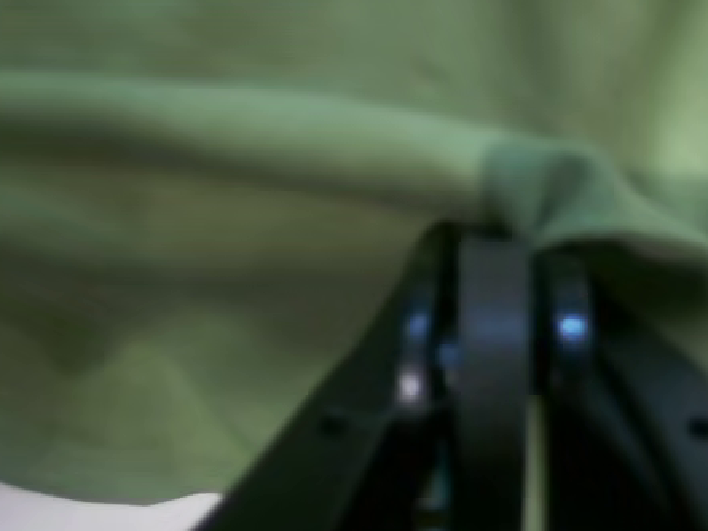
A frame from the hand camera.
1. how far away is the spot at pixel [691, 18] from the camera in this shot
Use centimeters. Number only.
15.4
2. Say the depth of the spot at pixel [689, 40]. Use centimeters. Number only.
15.5
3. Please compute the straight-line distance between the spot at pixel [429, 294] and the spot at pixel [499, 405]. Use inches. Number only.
0.7
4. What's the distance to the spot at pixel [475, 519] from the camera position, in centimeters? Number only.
9.0
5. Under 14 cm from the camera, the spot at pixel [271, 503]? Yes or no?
yes
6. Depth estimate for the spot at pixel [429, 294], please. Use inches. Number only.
3.9
